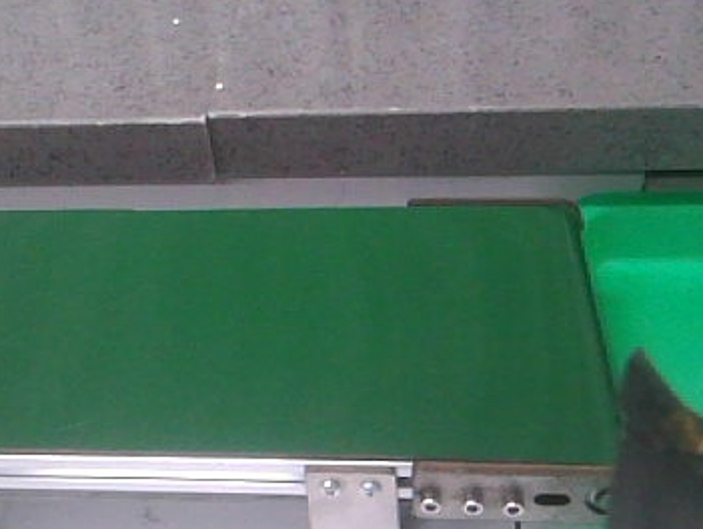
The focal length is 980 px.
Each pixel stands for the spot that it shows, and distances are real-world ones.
> How far is point column 621, row 51 to point column 373, row 95? Reply in plain English.
Measured point to point, point column 621, row 51 and point column 373, row 95 are 13.3 centimeters apart.
> Tell me the distance from the camera to point column 621, row 51. Reply in plain English.
The depth of point column 621, row 51 is 52.7 centimeters.
> Point column 429, row 331 — depth? Reply in plain English.
Point column 429, row 331 sits 41.3 centimeters from the camera.
> how far between point column 575, row 365 and point column 429, row 331
Reply in plain English.
The direct distance between point column 575, row 365 and point column 429, row 331 works out to 5.8 centimeters.
> Give me the depth of point column 373, row 95. Reply in plain English.
The distance from the camera to point column 373, row 95 is 50.7 centimeters.
> Find the distance between point column 341, row 5 and the camera. Reply in plain English.
Looking through the camera, point column 341, row 5 is about 58.7 centimeters away.
> i need the depth for point column 575, row 365
Reply in plain English.
The depth of point column 575, row 365 is 39.7 centimeters.
